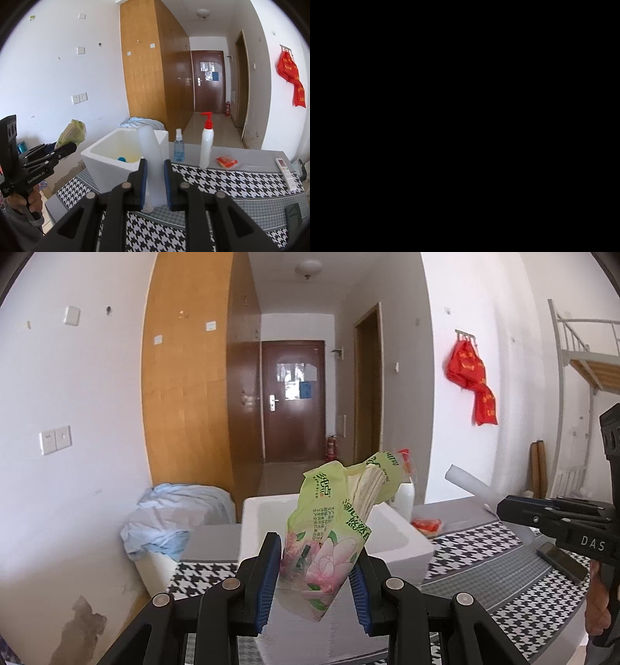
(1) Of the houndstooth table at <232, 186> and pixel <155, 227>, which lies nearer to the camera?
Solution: Pixel <155, 227>
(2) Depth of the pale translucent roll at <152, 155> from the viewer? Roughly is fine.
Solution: Roughly 124 mm
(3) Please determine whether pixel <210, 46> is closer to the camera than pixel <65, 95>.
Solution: No
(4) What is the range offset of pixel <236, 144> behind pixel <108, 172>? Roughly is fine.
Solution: Roughly 1530 mm
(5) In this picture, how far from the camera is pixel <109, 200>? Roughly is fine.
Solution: Roughly 62 mm
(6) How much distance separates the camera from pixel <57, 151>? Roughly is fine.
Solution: Roughly 140 mm
